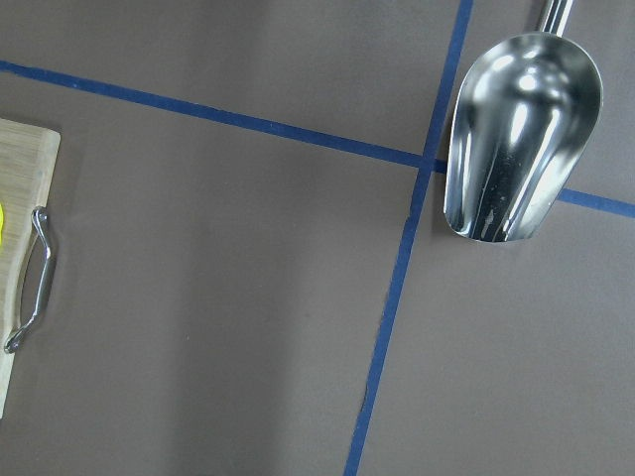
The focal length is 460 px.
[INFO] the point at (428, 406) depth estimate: 36.2cm
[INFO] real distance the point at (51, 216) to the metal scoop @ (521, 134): 36.6cm
